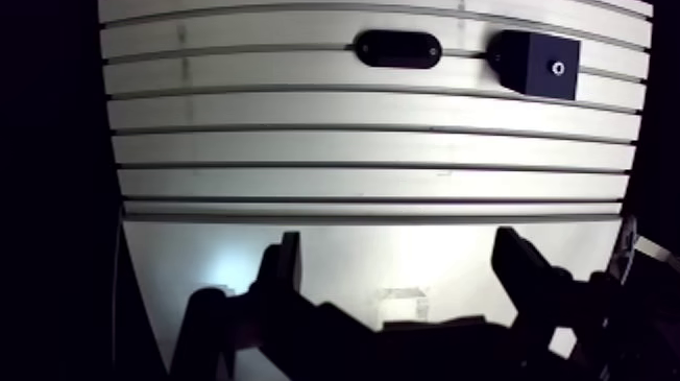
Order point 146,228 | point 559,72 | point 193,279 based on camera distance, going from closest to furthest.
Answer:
point 559,72, point 146,228, point 193,279

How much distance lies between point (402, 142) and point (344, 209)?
11.9cm

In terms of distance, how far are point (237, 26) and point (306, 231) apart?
0.28 meters

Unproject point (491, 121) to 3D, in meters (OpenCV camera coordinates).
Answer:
(0.201, -0.091, 0.499)

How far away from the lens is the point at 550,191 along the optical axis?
540mm

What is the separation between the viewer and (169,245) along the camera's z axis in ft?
1.78

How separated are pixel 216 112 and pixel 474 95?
1.088ft

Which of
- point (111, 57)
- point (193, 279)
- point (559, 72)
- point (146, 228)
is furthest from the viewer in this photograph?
point (193, 279)

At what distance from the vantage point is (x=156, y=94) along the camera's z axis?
476mm

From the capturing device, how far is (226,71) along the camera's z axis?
465 millimetres

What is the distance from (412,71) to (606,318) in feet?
1.33

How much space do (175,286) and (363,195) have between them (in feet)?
1.05

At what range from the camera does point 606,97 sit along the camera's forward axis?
48.5 centimetres

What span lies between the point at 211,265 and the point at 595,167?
603 millimetres

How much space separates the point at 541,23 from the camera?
1.485ft

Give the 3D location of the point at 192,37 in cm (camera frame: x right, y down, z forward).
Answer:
(-18.2, -19.1, 44.6)

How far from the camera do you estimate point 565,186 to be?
0.54 metres

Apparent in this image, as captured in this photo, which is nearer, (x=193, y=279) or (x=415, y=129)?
(x=415, y=129)

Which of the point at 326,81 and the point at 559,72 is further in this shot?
the point at 326,81

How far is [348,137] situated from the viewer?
1.653 ft

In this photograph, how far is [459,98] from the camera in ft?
1.60

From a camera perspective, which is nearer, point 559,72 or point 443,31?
point 559,72

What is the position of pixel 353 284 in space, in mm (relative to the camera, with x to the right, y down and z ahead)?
(19, 138, 579)
